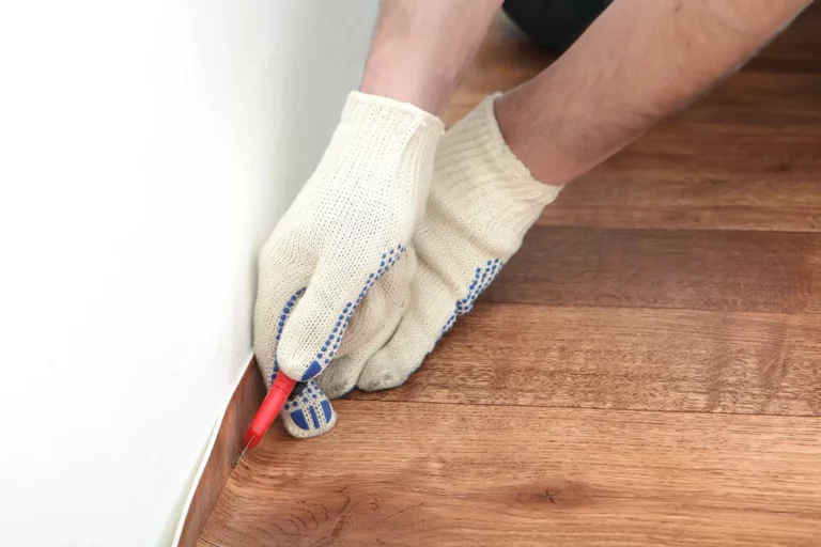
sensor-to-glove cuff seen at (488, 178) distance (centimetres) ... 72.4
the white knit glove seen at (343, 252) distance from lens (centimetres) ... 62.8
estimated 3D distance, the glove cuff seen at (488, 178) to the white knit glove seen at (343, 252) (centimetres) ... 13.6
